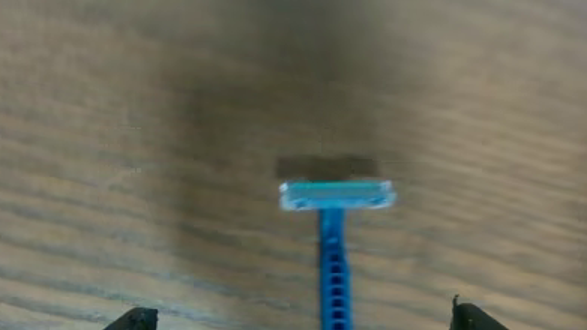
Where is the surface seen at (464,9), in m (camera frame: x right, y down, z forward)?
(0.081, -0.074, 0.230)

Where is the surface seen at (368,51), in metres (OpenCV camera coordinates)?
(0.034, -0.051, 0.220)

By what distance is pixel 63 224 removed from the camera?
0.625 feet

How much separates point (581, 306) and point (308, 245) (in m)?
0.127

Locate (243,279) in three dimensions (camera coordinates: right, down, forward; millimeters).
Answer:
(-20, 46, 197)

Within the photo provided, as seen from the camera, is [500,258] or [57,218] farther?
[500,258]

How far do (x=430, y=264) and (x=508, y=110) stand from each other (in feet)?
0.267

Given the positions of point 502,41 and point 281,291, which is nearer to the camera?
point 281,291

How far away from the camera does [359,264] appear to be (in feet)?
0.672

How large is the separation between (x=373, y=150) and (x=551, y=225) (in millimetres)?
89

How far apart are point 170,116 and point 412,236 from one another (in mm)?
114

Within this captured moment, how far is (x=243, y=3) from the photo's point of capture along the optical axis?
21.5cm

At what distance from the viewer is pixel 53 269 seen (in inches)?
7.37

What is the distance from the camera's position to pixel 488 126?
22.3 centimetres

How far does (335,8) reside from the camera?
220 millimetres

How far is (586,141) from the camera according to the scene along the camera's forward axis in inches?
9.01

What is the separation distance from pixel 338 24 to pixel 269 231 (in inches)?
3.84

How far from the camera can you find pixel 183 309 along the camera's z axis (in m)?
0.192

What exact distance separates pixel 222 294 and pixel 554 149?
16.4 cm

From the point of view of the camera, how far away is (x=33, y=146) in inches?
7.60

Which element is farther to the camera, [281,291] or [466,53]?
[466,53]
